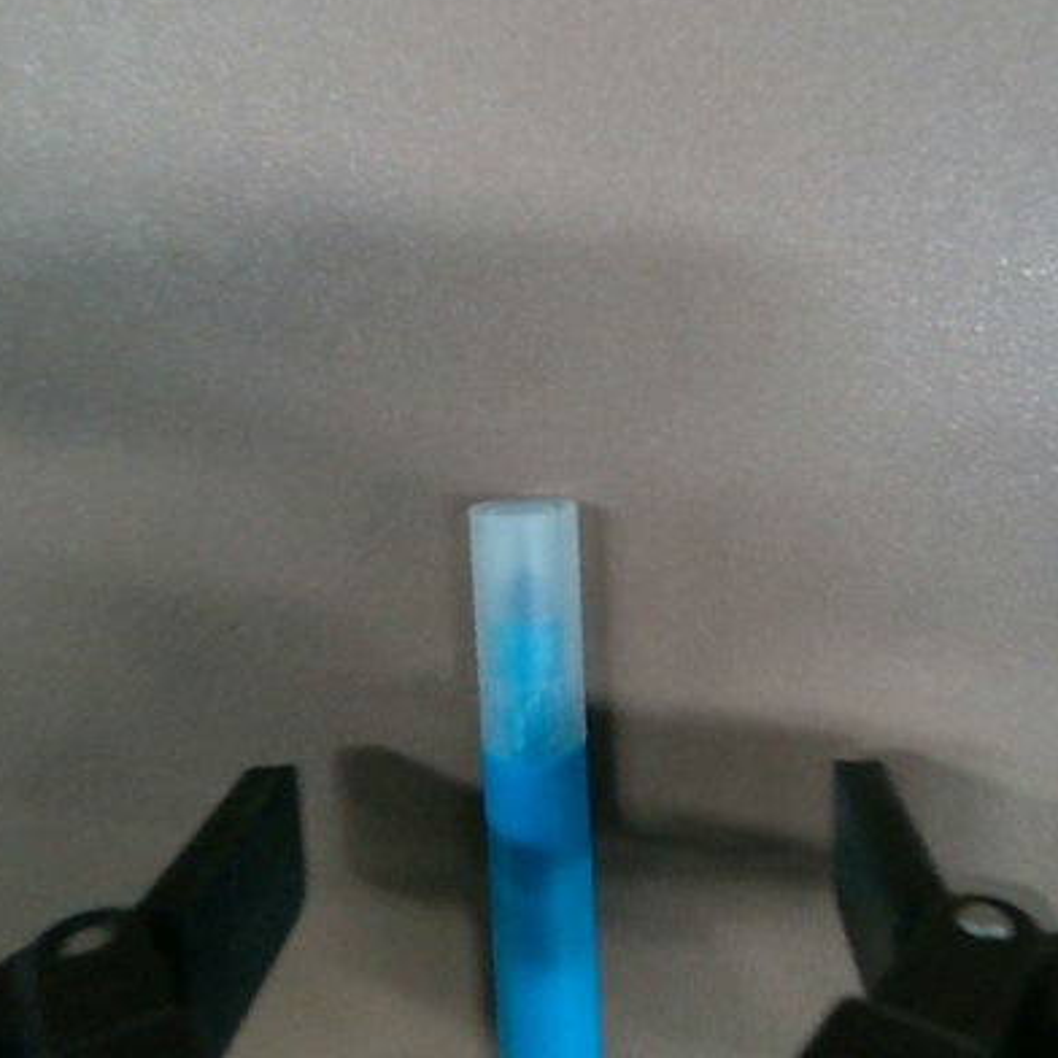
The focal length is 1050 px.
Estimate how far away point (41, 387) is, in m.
0.155
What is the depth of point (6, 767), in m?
0.162
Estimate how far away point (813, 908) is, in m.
0.154
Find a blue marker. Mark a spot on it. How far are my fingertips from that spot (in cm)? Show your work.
Where the fingertips would meet: pixel (566, 794), depth: about 16.4 cm
Blue marker: pixel (530, 816), depth: about 14.3 cm
Forward = object depth - fingertip depth = 14.3 - 16.4 = -2.1 cm
Right of the fingertips: about -0.4 cm
Down from the fingertips: about -0.4 cm
Total distance = sqrt(forward^2 + right^2 + down^2) = sqrt((-2.1)^2 + (-0.4)^2 + (-0.4)^2) = 2.2 cm
